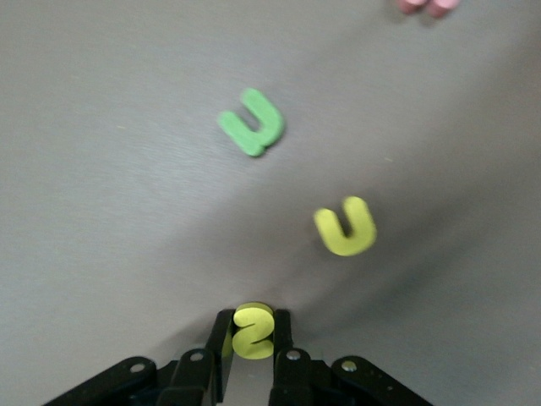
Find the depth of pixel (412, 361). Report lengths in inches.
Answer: 6 in.
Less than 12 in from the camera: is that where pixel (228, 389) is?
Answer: Yes.
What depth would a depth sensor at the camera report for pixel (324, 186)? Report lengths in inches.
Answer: 6 in.
